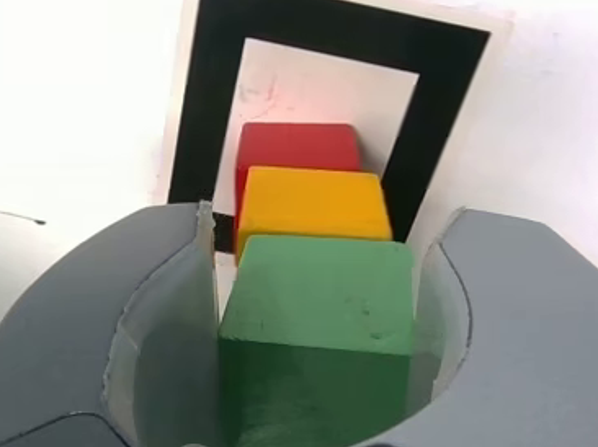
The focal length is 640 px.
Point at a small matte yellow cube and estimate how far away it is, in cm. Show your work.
Pixel: (316, 203)
Edge pixels: (242, 213), (382, 195)
Size in the image = √((382 - 242)² + (213 - 195)²) = 141 px
Actual size ≈ 4.0 cm
Distance from the camera = focal length · actual size / size in the image = 640 · 4.0 / 141 = 18.2 cm
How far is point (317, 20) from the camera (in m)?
0.214
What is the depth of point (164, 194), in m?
0.258
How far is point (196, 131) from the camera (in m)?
0.241
